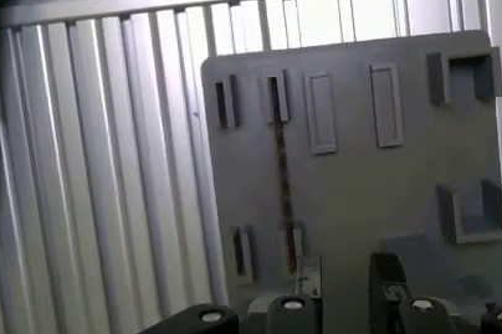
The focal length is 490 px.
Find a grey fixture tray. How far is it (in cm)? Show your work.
Position in the image: (390, 123)
Endpoints: (218, 203), (498, 174)
Apparent span = √((498 − 218)² + (203 − 174)²) = 281 px
True span ≈ 20.4 cm
Distance = focal length × true span ÷ apparent span = 490 × 20.4 ÷ 281 = 35.6 cm
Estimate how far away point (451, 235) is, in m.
0.33
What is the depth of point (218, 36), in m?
0.35
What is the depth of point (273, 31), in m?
0.35
